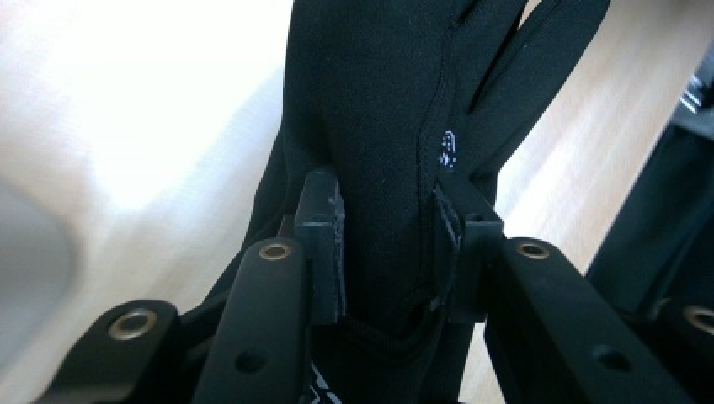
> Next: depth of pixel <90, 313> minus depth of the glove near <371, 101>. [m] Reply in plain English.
About 0.07 meters further away.
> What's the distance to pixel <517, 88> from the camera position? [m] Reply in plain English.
That's 0.11 meters.
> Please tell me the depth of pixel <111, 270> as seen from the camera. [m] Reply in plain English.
Approximately 0.17 meters.
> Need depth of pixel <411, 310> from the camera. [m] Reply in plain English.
Pixel <411, 310> sits about 0.10 meters away.
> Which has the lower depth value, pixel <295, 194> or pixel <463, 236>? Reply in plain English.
Pixel <463, 236>, it seems.
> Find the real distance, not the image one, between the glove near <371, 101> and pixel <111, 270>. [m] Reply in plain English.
Estimated: 0.15 meters.
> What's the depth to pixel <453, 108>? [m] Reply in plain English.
0.11 meters or so.
